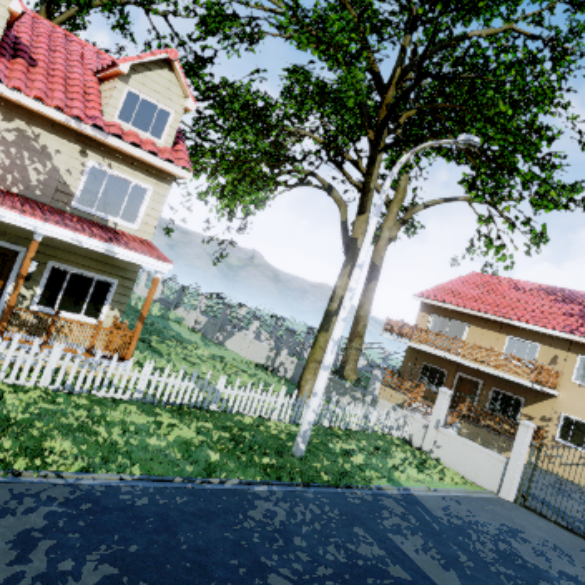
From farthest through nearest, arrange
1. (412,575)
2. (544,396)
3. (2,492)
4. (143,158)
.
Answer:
(544,396) → (143,158) → (412,575) → (2,492)

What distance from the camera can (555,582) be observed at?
36.5 feet

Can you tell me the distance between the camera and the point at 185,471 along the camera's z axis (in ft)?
34.7

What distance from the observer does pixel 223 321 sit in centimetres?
3248

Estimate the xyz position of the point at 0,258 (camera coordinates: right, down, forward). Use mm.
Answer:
(-7594, -958, 14568)

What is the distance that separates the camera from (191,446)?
1211 cm

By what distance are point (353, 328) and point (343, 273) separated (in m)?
15.4

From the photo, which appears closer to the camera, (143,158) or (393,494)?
(393,494)

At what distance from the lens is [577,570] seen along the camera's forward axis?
40.2ft

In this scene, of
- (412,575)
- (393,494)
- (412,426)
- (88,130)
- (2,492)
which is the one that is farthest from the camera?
(412,426)

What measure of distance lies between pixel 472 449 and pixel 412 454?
206cm

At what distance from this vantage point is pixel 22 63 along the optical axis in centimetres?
1425

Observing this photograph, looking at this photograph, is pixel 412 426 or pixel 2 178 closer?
pixel 2 178

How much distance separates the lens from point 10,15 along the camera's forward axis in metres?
13.7

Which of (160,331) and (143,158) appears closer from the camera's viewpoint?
(143,158)

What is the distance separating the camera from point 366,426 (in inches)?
750

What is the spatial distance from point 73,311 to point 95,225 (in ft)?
8.63

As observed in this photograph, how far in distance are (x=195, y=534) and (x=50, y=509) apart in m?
2.06

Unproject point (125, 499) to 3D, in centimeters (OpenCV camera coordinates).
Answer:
(-258, 321, 883)

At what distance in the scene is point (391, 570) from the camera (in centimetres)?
922

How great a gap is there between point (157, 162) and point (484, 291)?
79.2ft

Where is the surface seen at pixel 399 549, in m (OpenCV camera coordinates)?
(2.07, 4.80, 10.27)

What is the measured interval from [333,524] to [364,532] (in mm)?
656
